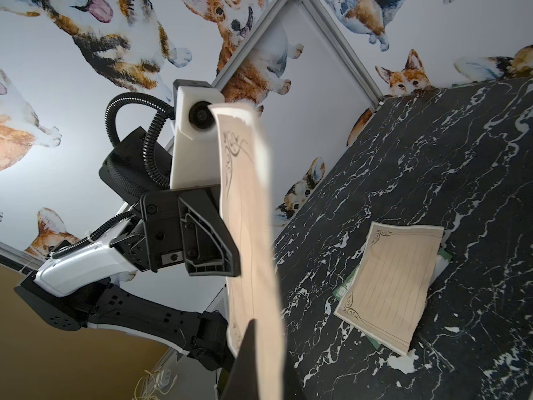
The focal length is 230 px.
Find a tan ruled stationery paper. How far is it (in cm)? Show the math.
Pixel: (381, 305)
Edges: (369, 335), (410, 226)
Size in the image = √((410 − 369)² + (335 − 226)²) = 116 px
Physical size ≈ 18.5 cm
Depth = focal length × physical size ÷ size in the image = 230 × 18.5 ÷ 116 = 36.7 cm
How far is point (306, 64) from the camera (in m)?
0.68
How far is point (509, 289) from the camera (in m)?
0.27
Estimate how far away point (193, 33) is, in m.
0.60
